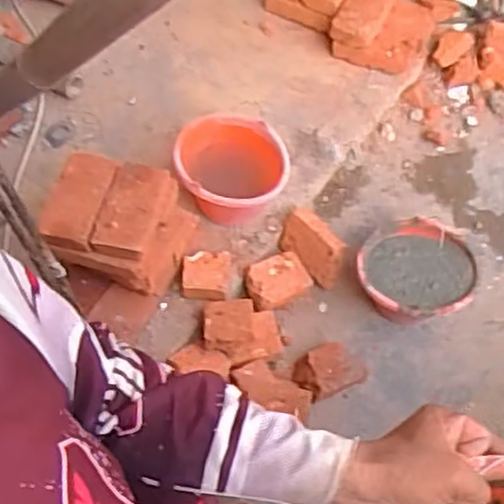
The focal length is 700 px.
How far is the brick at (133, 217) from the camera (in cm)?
138.6
